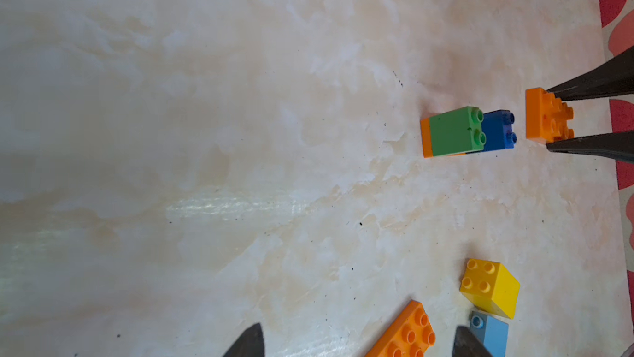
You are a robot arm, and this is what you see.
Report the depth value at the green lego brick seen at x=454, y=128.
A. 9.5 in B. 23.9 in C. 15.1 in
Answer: A
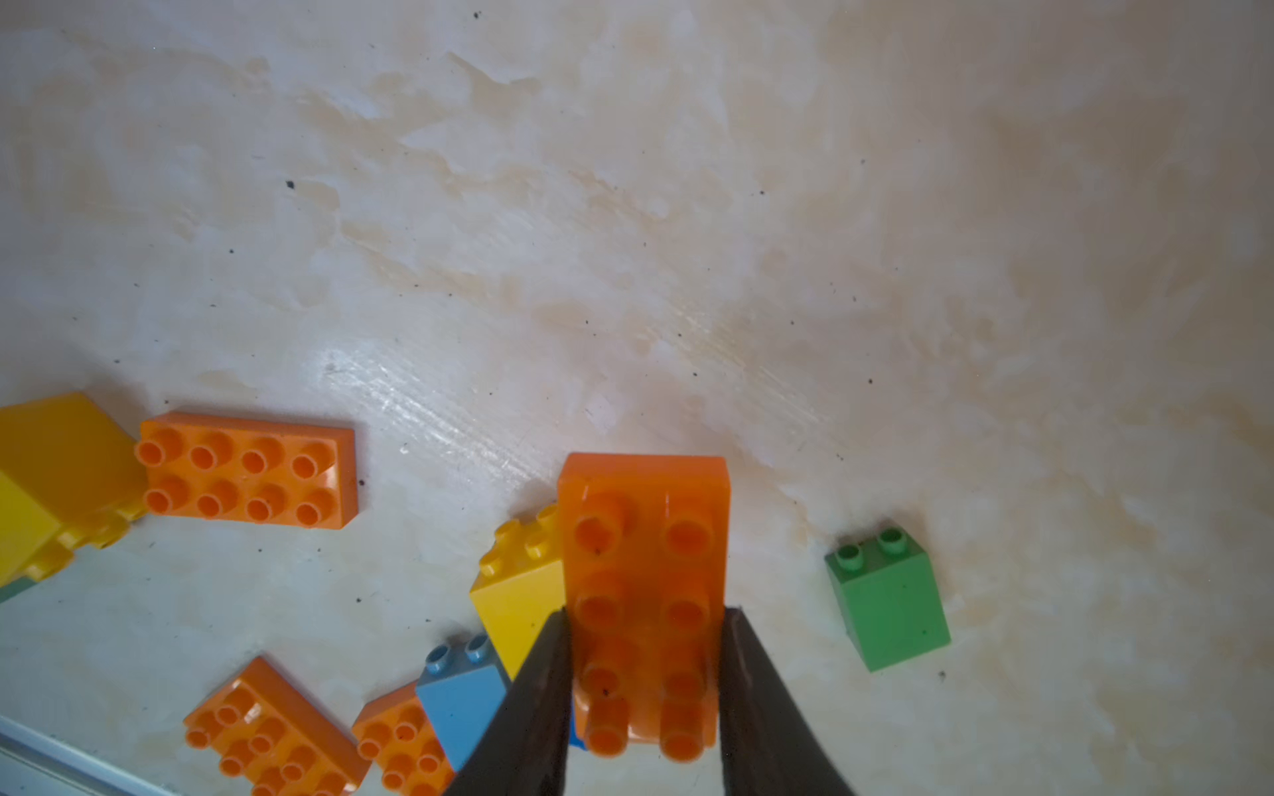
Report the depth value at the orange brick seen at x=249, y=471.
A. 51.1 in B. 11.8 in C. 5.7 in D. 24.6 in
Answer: C
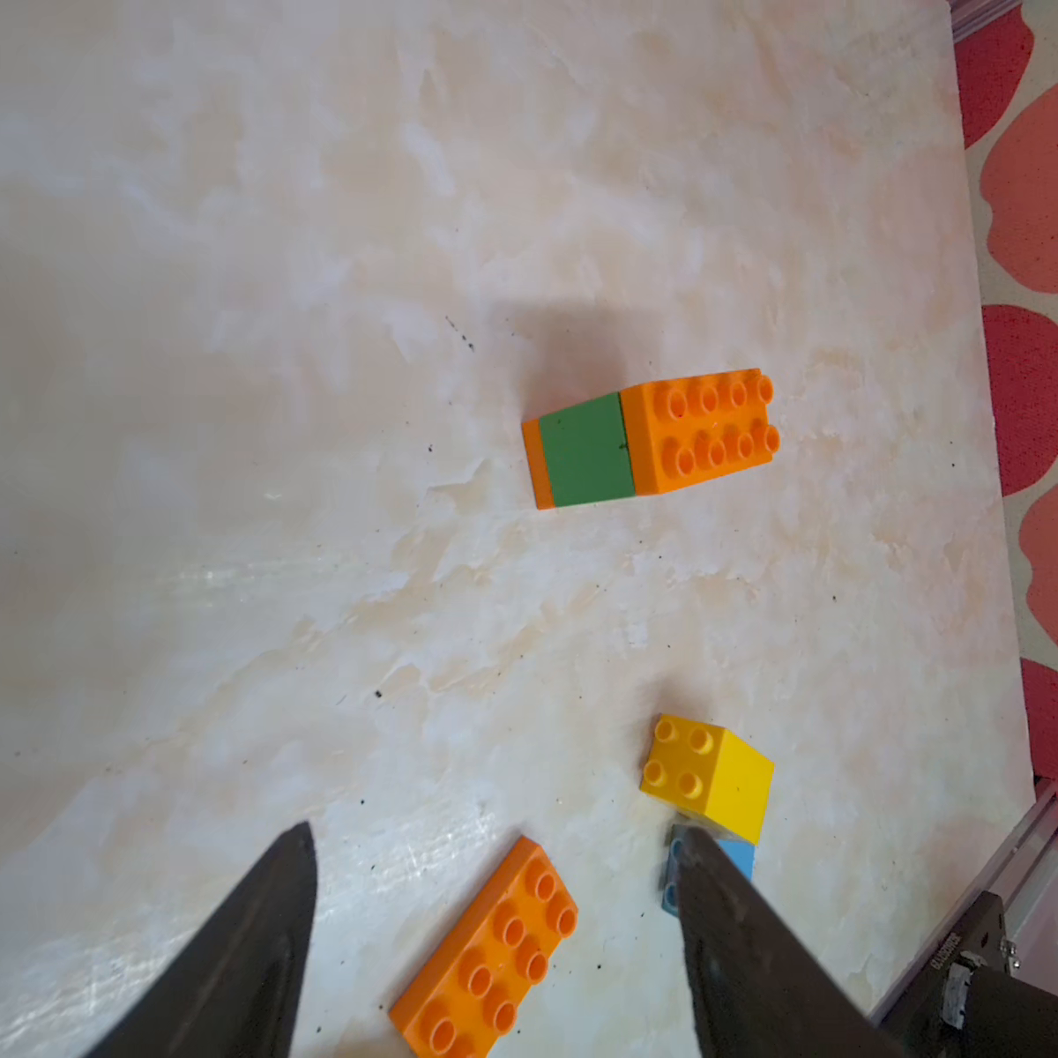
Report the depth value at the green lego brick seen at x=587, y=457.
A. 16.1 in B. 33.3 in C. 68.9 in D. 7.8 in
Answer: D
